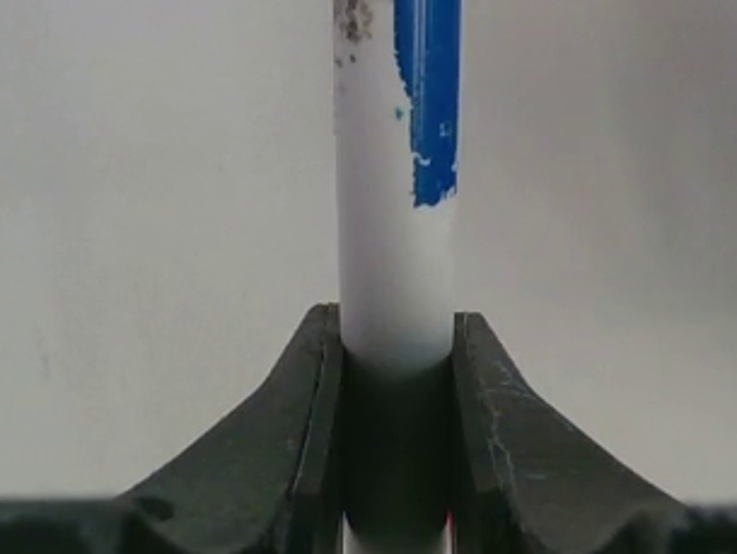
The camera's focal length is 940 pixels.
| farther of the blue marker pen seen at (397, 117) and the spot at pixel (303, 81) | the spot at pixel (303, 81) |
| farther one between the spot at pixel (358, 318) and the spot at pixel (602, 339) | the spot at pixel (602, 339) |
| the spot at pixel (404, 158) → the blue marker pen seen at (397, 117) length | 0.5 cm |
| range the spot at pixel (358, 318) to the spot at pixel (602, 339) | 31.0 cm |
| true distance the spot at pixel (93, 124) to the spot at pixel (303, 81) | 9.3 cm |
